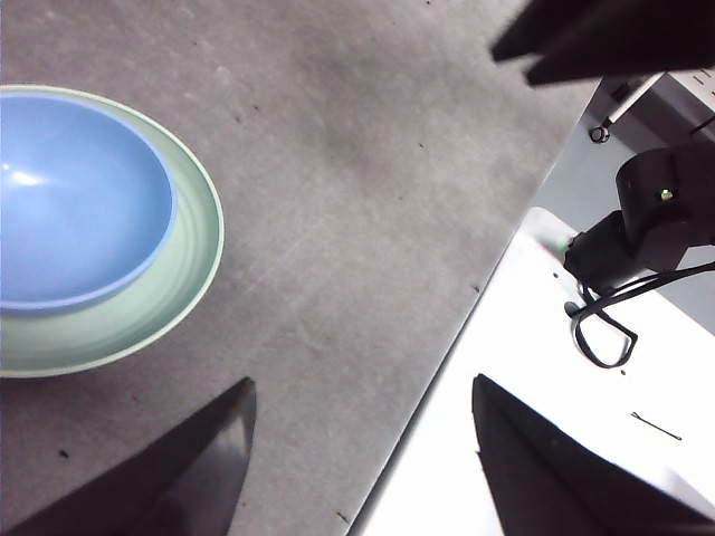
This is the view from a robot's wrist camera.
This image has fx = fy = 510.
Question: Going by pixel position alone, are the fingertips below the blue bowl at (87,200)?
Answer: Yes.

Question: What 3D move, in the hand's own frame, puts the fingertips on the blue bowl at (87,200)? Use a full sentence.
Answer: The arm brings its fingertips to the blue bowl by translating the gripper 7 inches left, 0 inches up and 8 inches forward.

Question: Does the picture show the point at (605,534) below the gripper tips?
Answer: Yes.

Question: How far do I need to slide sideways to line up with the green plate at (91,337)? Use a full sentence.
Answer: The left-right offset of the green plate with respect to the end effector is 6 inches left.

